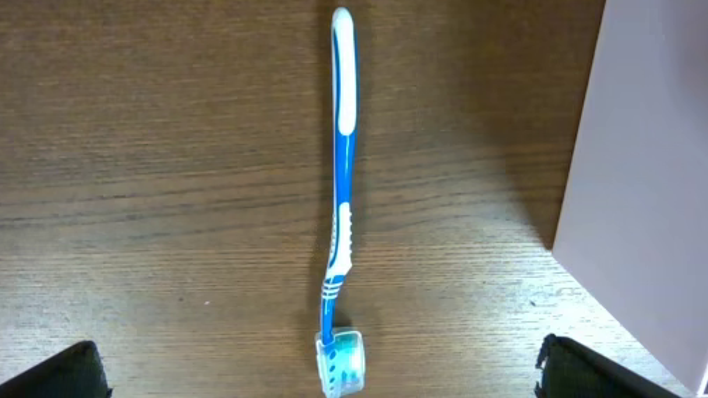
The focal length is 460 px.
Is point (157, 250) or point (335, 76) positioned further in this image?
point (157, 250)

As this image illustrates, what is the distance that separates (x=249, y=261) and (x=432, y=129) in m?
0.108

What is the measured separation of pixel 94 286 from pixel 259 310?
3.30 inches

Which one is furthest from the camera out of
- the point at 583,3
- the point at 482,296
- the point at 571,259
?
the point at 482,296

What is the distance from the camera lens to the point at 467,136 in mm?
208

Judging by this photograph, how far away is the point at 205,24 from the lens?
0.594 feet

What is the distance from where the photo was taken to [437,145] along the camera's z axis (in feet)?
0.684

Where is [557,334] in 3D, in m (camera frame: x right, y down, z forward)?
(0.112, 0.075, 0.255)

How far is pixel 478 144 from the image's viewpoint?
21.0 cm

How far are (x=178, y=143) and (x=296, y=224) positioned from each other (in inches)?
2.58

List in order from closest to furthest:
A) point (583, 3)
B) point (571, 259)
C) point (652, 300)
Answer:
point (652, 300), point (583, 3), point (571, 259)

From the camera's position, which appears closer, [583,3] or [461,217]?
[583,3]

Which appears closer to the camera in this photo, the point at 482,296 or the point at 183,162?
the point at 183,162

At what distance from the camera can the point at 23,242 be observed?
209 millimetres

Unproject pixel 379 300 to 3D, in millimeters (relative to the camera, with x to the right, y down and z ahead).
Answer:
(13, 53, 237)

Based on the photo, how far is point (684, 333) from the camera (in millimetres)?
149

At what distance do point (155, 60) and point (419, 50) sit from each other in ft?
0.362

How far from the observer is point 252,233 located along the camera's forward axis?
0.217 m

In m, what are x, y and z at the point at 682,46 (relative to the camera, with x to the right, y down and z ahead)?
(0.104, -0.048, 0.149)

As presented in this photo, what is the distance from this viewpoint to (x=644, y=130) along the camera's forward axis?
0.165 m

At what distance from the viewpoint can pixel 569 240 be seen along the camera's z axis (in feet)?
0.714

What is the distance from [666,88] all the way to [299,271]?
0.544 ft

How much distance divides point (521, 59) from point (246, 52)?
0.116 m
